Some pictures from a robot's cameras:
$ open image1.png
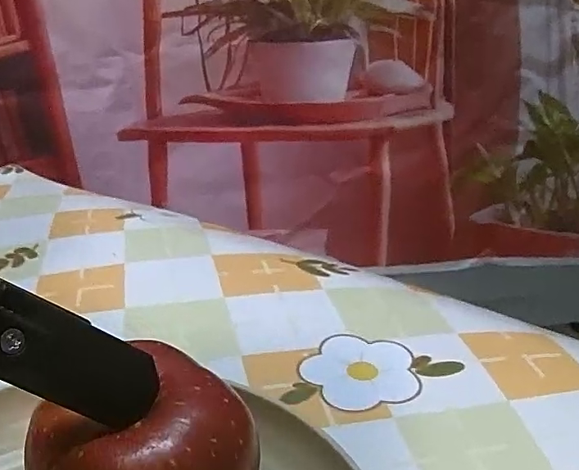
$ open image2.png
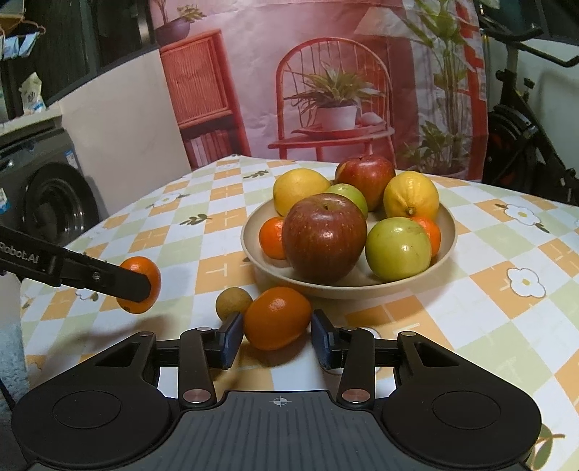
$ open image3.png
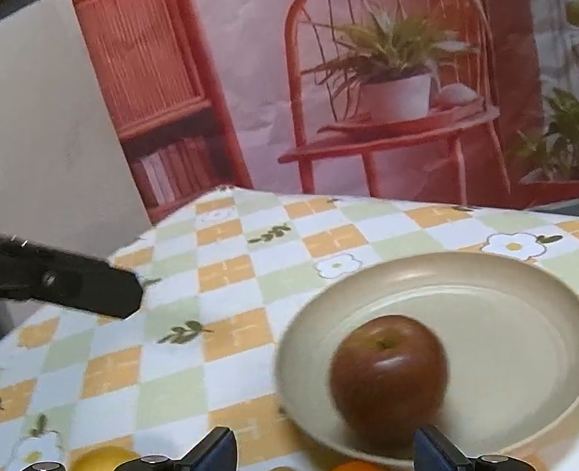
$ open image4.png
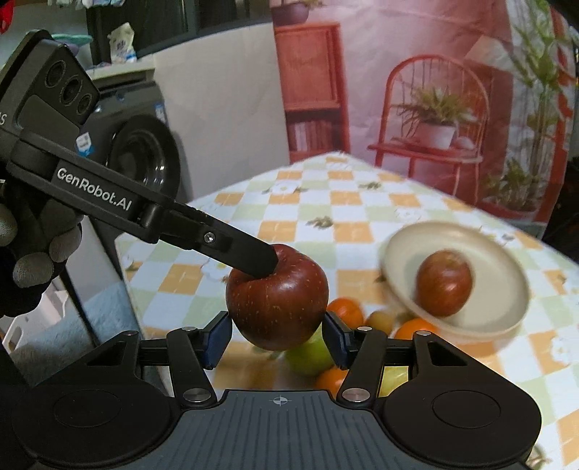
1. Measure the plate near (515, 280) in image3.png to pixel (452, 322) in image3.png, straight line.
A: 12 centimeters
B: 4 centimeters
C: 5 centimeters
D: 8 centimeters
C
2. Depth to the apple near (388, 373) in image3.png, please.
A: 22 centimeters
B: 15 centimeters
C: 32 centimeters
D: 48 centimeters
A
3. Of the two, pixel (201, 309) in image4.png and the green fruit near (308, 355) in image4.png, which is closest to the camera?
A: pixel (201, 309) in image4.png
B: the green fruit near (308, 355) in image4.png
B
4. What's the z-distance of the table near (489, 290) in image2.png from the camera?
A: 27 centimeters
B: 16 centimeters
B
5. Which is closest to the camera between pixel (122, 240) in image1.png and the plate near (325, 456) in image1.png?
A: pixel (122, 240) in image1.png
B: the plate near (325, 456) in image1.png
B
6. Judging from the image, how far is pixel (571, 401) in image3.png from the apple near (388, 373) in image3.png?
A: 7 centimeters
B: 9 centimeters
B
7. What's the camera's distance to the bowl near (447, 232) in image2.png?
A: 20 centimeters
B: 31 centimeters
A
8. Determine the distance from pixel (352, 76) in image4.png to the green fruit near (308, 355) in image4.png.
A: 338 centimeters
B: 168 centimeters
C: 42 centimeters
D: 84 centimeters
D
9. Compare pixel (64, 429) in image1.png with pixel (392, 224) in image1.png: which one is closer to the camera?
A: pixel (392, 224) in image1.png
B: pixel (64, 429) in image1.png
B
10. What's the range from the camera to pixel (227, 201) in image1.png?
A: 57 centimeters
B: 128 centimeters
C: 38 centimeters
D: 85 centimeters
D
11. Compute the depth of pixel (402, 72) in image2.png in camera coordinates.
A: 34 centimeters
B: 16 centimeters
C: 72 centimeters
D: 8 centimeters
C
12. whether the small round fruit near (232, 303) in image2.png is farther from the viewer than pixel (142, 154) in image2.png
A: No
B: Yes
A
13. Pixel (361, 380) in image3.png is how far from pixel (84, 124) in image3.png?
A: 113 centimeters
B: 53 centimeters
A
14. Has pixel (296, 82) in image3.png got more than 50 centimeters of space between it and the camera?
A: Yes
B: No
A
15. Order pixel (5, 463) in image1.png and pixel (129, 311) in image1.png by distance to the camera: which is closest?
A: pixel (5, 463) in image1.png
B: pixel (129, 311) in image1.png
A
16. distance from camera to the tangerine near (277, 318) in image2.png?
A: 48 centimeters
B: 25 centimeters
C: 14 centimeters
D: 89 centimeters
C
